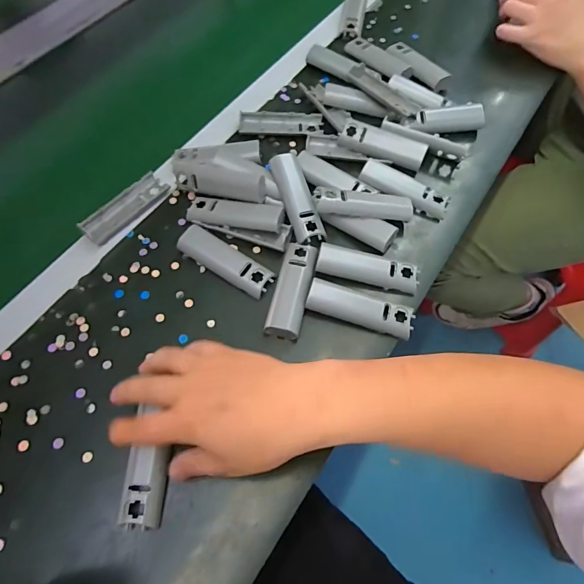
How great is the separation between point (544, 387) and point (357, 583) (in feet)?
1.324

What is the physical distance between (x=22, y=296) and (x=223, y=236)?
0.712 feet

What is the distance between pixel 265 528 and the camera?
1.045ft

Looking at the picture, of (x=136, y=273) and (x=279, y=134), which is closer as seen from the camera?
(x=136, y=273)

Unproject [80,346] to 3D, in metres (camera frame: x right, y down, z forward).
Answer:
(-0.203, 0.053, 0.388)

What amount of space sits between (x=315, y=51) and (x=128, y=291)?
1.397 ft

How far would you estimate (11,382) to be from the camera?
0.366 m

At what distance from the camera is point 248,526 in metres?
0.317

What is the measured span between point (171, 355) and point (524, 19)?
0.654 meters

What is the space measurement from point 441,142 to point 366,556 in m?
0.536

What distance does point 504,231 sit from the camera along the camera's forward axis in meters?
0.691

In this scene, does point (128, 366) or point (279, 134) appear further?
point (279, 134)

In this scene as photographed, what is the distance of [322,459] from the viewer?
1.108ft

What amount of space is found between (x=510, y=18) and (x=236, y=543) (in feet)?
2.458

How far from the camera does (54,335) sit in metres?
0.389

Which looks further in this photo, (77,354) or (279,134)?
(279,134)

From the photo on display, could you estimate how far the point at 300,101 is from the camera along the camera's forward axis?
0.548m

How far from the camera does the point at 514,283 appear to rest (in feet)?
2.878

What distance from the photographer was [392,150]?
481 mm

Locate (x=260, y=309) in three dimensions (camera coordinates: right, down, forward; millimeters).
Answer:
(-31, 17, 404)

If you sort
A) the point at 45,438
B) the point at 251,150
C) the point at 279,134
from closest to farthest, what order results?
the point at 45,438 < the point at 251,150 < the point at 279,134

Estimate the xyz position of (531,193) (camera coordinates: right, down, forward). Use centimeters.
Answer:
(39.5, -16.2, 66.7)

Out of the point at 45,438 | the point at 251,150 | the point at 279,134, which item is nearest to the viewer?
the point at 45,438
